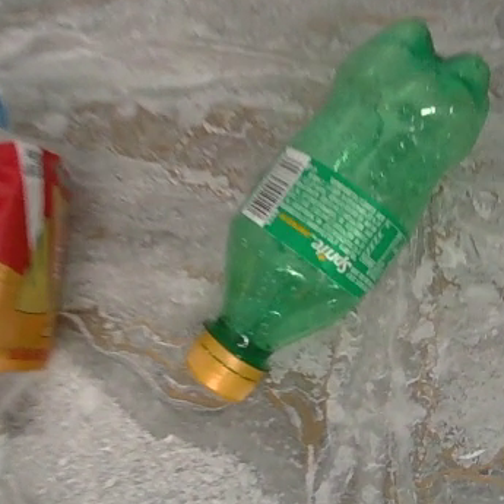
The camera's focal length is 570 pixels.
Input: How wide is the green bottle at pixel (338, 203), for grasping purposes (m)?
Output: 0.056 metres
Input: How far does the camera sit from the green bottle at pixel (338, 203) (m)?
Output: 0.199 metres
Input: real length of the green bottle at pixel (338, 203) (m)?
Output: 0.151 metres
